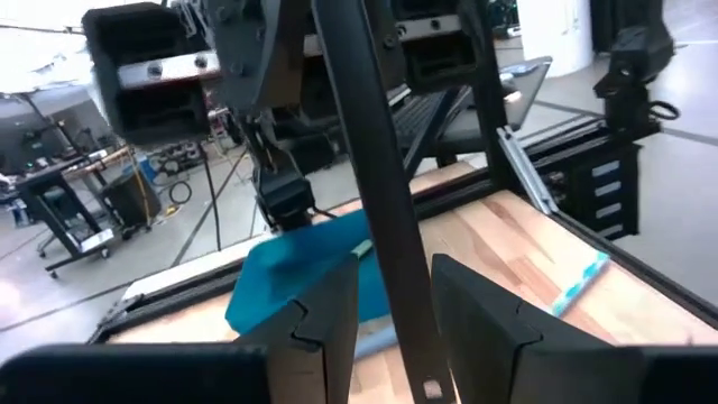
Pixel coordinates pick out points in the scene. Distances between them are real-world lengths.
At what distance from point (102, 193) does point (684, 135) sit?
509.8cm

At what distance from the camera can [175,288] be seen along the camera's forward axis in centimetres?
65.6

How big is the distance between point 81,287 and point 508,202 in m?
3.796

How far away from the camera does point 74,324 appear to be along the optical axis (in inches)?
103.72

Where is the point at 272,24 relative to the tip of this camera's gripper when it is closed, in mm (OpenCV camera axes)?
(-40, -80, 12)

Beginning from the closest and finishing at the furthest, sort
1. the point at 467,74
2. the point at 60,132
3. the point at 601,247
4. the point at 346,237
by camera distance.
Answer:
the point at 467,74, the point at 601,247, the point at 346,237, the point at 60,132

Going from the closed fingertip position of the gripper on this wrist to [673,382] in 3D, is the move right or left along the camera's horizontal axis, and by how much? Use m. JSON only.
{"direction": "right", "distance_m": 0.021}

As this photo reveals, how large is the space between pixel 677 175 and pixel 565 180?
1923 millimetres

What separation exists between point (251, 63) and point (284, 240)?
0.467 meters

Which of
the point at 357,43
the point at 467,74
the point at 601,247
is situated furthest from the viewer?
the point at 601,247

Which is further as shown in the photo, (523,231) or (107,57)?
(523,231)

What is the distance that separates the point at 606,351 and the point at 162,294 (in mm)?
742

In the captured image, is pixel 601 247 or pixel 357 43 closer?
pixel 357 43

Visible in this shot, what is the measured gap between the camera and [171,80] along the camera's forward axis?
16.2cm

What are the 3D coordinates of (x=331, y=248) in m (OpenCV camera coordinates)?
(-0.050, 0.071, 0.595)

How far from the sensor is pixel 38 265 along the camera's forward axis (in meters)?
3.908

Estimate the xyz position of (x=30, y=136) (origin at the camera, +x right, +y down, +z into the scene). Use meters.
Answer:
(-3.015, -0.624, 3.270)

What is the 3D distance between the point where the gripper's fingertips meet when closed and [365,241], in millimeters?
475

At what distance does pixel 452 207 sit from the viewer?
2.059 feet

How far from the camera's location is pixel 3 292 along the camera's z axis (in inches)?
142.11

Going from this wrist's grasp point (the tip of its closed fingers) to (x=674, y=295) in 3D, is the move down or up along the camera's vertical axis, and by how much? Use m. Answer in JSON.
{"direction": "down", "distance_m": 0.068}

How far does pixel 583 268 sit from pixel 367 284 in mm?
247

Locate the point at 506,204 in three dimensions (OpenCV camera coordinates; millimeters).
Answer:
(233, 0, 587)

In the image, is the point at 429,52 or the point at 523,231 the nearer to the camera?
the point at 429,52

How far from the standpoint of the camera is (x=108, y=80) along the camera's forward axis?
0.506ft

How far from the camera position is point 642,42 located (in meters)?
0.554

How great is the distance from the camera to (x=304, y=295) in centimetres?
7.6
